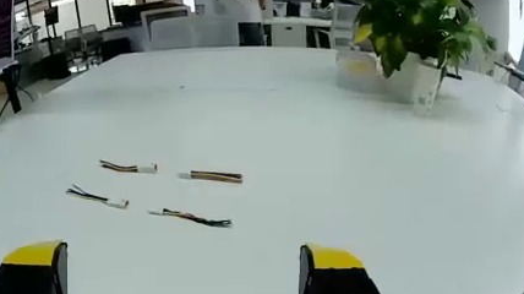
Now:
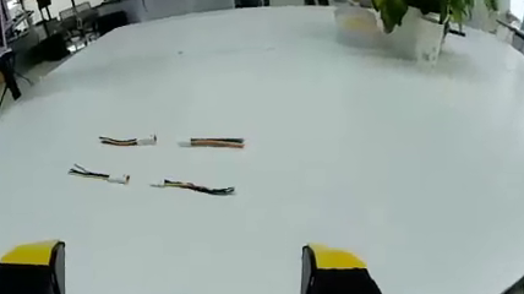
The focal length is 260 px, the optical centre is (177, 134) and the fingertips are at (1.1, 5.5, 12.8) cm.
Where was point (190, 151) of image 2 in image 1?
[189, 182]
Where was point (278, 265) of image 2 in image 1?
out of view
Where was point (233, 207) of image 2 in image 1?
[229, 239]
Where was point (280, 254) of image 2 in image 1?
[274, 286]
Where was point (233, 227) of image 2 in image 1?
[228, 257]
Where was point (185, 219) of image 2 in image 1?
[182, 248]
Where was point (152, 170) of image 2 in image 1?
[151, 198]
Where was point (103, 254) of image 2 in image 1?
[98, 274]
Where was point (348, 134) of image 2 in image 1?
[342, 174]
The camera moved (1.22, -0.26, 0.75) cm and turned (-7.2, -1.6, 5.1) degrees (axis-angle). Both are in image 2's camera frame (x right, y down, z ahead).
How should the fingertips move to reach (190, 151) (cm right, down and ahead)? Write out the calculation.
Same point in image 1: (189, 182)
Lens distortion: small
Without the rotation = (189, 182) rotated by (7.2, 1.6, -5.1) degrees = (199, 147)
Disparity in x = 199 − 190 = 9 px, too small to triangulate
Depth ≈ 31.8 cm
Right of the camera = (x − centre x) × depth / focal length = (190 − 177) × 31.8 / 260 = 1.6 cm
Down from the camera = (y − centre y) × depth / focal length = (151 − 134) × 31.8 / 260 = 2.1 cm
Offset = (right, down, depth) − fingertips = (1.6, 2.1, 31.8) − (1.1, 5.5, 12.8) = (0.5, -3.4, 19.0) cm
If I closed now, would that point be between the fingertips? no
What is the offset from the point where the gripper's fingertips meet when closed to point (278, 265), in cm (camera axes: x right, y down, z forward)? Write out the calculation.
Same point in image 1: out of view, so can't triangulate
Depth ≈ 17.8 cm
Right of the camera ≈ 8.1 cm
Down from the camera ≈ 10.4 cm
Offset = (right, down, depth) − fingertips = (8.1, 10.4, 17.8) − (1.1, 5.5, 12.8) = (7.0, 4.9, 5.0) cm
If I closed now, would that point be between the fingertips? no
